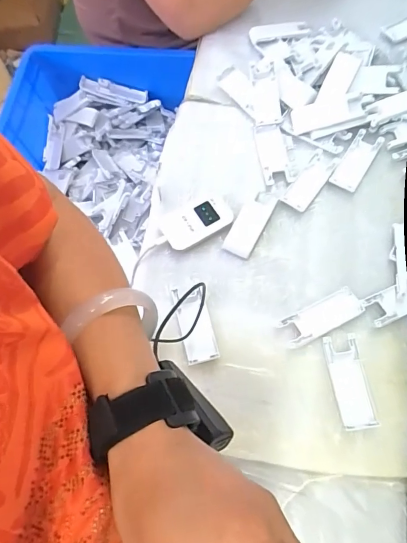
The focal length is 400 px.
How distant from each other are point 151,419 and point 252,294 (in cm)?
32.4

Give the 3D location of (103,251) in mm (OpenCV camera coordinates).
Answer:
(-73, -15, 292)

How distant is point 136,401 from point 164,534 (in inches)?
2.59

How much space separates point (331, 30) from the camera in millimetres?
703

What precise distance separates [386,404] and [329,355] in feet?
0.265

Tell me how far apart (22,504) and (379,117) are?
643 mm

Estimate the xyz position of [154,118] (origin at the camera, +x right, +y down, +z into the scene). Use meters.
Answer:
(-0.115, -0.357, 0.933)

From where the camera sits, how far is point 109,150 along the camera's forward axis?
2.922 feet

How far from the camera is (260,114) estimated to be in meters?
0.627

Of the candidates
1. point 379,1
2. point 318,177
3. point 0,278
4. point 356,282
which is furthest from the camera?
point 379,1

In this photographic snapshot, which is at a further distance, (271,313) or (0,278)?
(271,313)

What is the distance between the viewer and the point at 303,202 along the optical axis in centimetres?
57.2

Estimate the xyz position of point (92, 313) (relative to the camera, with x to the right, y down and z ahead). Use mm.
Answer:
(-69, 26, 250)

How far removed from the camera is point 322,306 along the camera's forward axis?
1.656 feet

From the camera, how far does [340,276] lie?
52.2cm

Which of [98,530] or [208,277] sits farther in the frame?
[208,277]

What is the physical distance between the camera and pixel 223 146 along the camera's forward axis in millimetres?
615

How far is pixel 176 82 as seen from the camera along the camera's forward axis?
0.841 m

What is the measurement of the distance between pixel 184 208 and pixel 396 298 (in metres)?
0.306

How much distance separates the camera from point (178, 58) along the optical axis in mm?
799

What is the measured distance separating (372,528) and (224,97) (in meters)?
0.619

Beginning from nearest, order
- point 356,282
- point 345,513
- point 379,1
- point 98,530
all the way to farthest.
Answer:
1. point 98,530
2. point 345,513
3. point 356,282
4. point 379,1

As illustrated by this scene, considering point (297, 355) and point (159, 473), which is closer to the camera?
point (159, 473)
